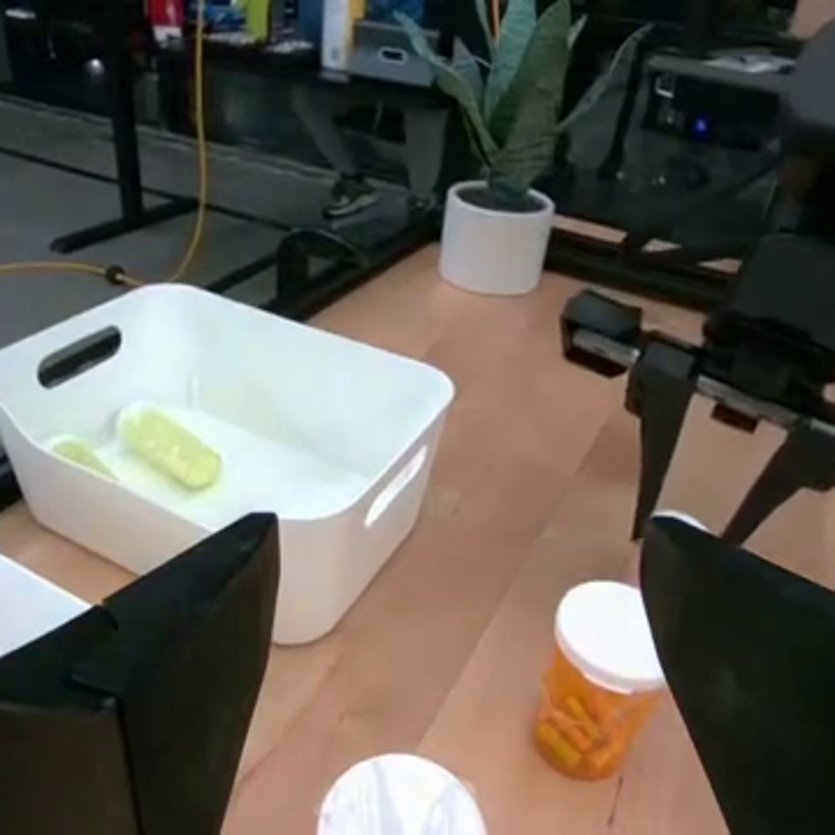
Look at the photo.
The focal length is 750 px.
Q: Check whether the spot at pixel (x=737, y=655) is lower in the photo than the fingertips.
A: Yes.
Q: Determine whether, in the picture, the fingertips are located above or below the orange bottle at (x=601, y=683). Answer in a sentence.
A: The fingertips appear above the orange bottle at (x=601, y=683) in the picture.
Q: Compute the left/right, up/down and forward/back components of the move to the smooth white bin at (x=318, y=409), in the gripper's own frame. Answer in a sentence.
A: The gripper should go 53 mm to the left, 78 mm down and 298 mm forward.
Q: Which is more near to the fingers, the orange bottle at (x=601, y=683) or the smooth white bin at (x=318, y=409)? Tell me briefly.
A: The orange bottle.
